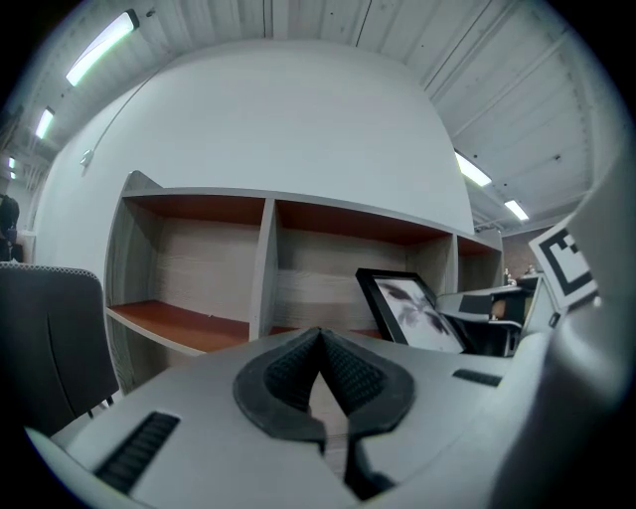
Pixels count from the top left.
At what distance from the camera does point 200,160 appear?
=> 11.8 in.
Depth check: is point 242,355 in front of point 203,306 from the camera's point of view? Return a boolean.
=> True
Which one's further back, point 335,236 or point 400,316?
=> Point 335,236.
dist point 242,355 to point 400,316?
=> 6.1 in.
